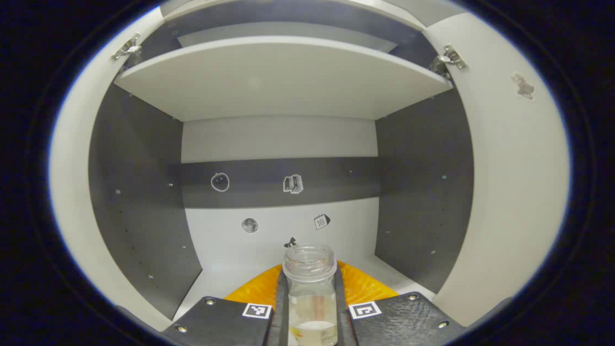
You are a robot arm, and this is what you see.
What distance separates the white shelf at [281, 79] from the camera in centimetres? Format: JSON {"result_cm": 22.6}
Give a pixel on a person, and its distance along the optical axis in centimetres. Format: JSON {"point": null, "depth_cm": null}
